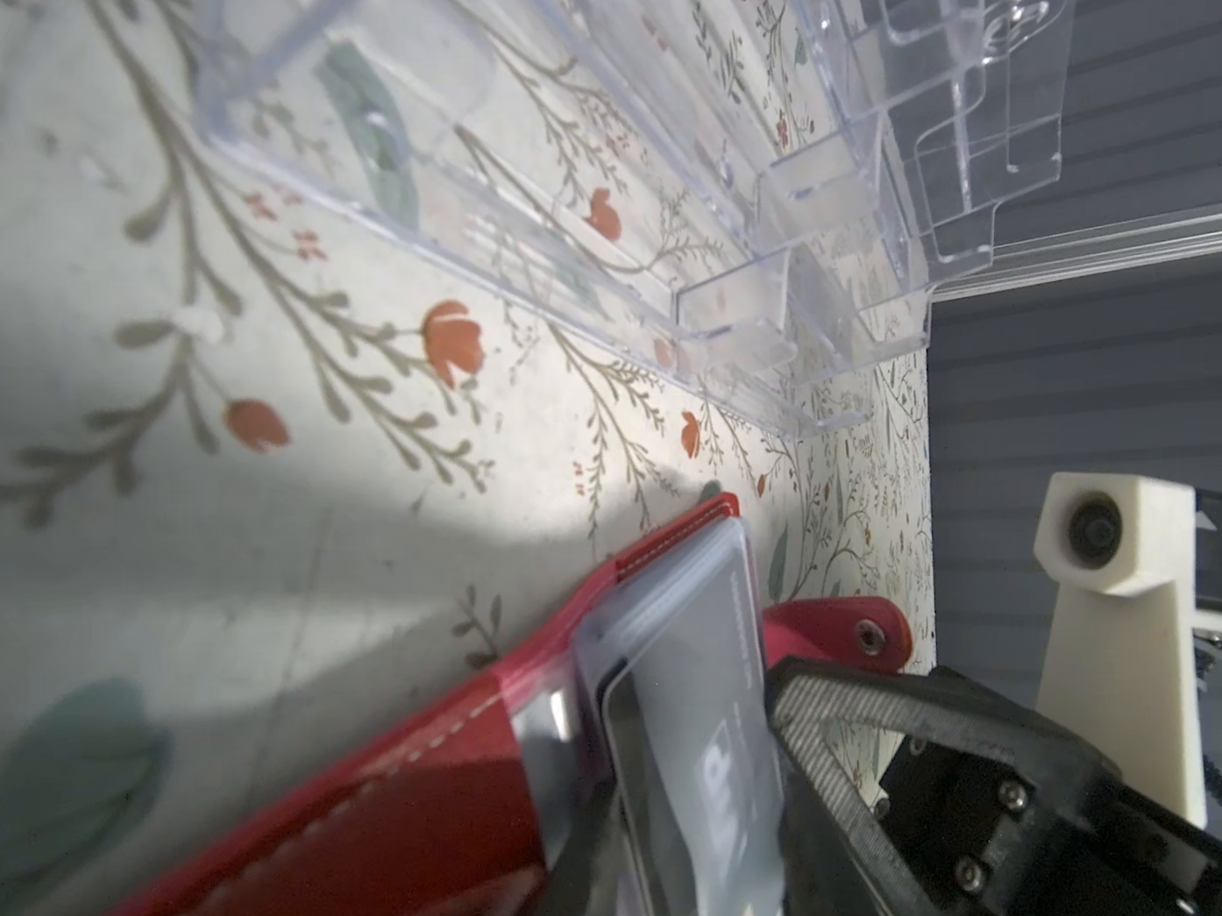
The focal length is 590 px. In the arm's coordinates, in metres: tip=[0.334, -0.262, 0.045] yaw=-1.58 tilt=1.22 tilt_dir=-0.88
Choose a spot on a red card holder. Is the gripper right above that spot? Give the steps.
Red card holder: pixel (368, 890)
Going straight down, the gripper lands at: (654, 797)
Error right in the picture ≈ -0.042 m
Error up in the picture ≈ 0.002 m
Picture right, in the arm's axes = (cos(yaw), sin(yaw)) = (cos(-1.58), sin(-1.58)) = (-0.009, -1.000)
Picture up, in the arm's axes = (-sin(yaw), cos(yaw)) = (1.000, -0.009)
Move = error right × picture right + error up × picture up = -0.042 × (-0.009, -1.000) + 0.002 × (1.000, -0.009) = (0.002, 0.042) m
Target = tip + move = (0.334, -0.262) + (0.002, 0.042) = (0.336, -0.220) m
Length of the move = √(0.002² + 0.042²) = 0.042 m
Lined up (within 0.02 m)? 0.042 ≥ 0.02, so no
